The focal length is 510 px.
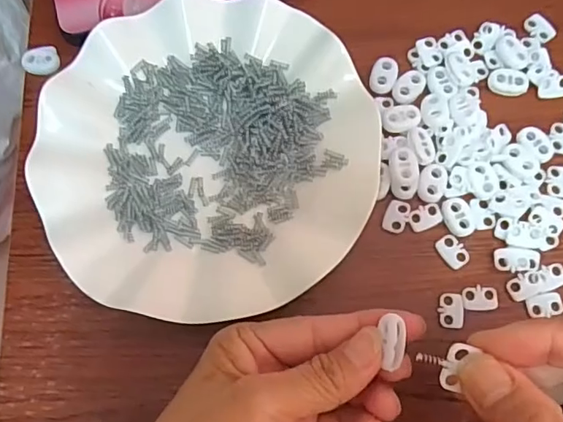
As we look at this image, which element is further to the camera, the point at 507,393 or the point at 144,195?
the point at 144,195

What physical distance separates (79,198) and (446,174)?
205 millimetres

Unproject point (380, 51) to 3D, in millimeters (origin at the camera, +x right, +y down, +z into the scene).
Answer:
(59, -95, 319)

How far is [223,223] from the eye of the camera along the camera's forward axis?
284mm

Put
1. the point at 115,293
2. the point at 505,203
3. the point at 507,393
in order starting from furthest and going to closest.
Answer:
the point at 505,203 → the point at 115,293 → the point at 507,393

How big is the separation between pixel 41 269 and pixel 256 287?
0.411 feet

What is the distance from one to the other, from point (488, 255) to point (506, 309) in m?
0.031

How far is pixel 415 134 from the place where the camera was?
0.298 m

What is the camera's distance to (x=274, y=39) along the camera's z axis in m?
0.307

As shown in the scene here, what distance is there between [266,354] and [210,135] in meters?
0.139

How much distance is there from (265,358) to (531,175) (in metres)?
0.187

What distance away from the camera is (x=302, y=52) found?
305 millimetres

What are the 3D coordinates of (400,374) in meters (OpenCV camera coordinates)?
(0.049, 0.067, 0.206)

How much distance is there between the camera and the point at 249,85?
0.303 meters

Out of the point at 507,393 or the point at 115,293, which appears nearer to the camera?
the point at 507,393

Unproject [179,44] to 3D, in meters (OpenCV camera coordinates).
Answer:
(-0.061, -0.098, 0.311)

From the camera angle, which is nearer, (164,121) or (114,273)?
(114,273)

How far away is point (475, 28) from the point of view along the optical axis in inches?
12.79

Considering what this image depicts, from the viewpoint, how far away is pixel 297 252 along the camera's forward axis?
0.269 meters

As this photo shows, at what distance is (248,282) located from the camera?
0.264m

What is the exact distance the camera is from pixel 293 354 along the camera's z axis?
0.216 meters

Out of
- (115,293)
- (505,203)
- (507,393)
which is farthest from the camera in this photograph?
(505,203)
